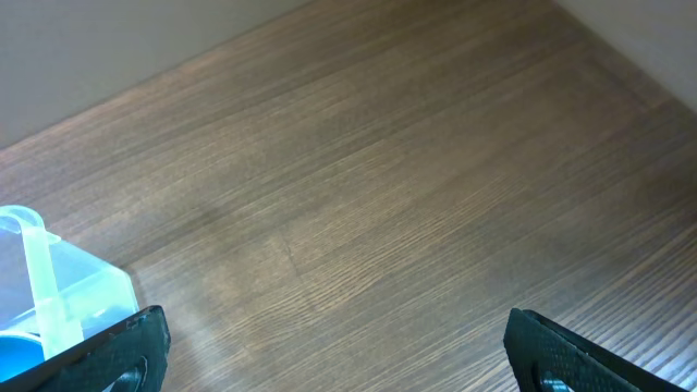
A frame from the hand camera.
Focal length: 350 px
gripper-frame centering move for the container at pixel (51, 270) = left 0.20m, then down 0.08m
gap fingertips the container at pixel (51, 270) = 0.25m
